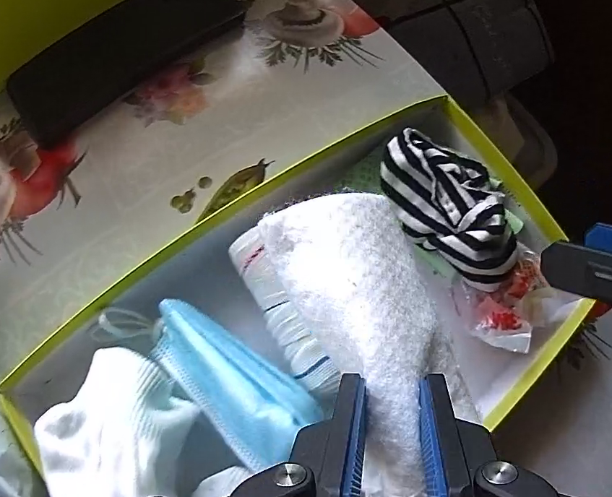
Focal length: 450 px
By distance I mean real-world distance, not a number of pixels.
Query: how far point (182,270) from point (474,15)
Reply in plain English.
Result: The distance of point (182,270) from point (474,15) is about 55.5 cm.
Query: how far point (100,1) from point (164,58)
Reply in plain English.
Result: The distance of point (100,1) from point (164,58) is about 7.6 cm.
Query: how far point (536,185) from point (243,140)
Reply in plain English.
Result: The distance of point (536,185) from point (243,140) is about 62.7 cm.
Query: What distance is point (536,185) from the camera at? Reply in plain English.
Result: The camera's distance to point (536,185) comes out to 69.9 cm.
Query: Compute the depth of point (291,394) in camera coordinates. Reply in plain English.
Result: In camera coordinates, point (291,394) has a depth of 15.7 cm.
